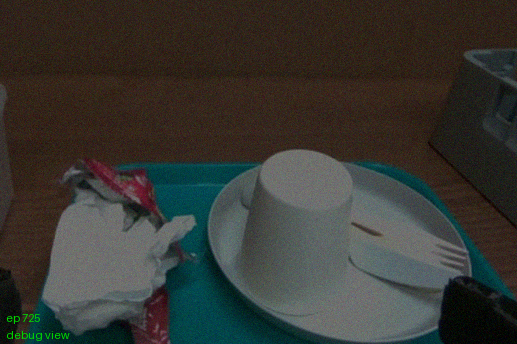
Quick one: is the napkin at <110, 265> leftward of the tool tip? Yes
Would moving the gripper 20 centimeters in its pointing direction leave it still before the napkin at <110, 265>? No
